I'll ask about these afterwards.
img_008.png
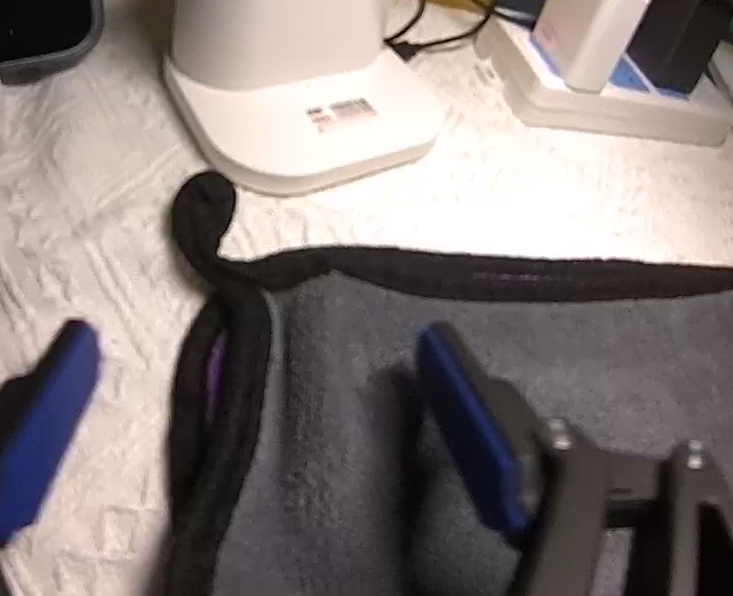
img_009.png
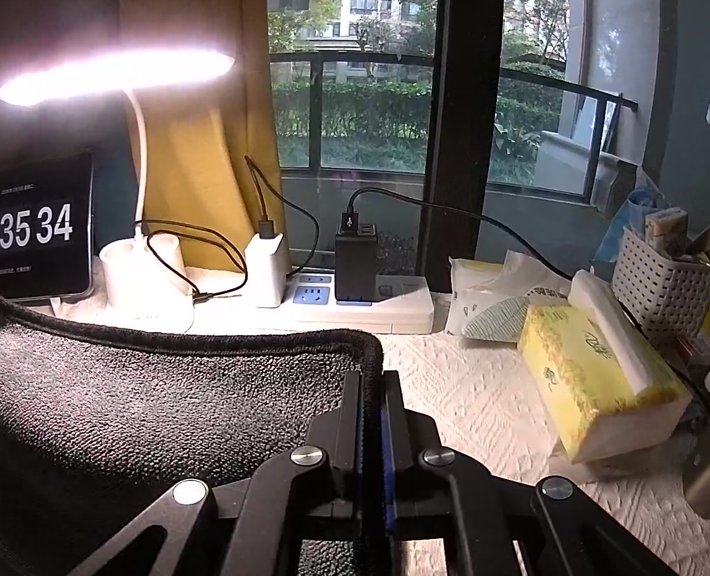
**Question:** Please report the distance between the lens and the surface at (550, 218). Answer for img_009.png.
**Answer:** ~190.4 cm

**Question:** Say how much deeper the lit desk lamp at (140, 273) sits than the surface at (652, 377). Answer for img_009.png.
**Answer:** ~16.4 cm

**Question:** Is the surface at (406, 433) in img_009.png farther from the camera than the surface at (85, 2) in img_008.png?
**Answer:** no

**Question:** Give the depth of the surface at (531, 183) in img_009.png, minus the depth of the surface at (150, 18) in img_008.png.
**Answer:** 192.4 cm

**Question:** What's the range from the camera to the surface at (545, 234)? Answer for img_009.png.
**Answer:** ~195.3 cm

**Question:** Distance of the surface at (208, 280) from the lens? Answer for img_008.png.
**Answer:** ~13.9 cm

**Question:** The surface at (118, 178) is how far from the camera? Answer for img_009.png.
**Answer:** ~38.6 cm

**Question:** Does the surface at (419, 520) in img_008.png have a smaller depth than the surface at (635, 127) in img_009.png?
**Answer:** yes

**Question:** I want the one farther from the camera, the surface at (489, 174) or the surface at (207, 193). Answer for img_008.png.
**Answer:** the surface at (489, 174)

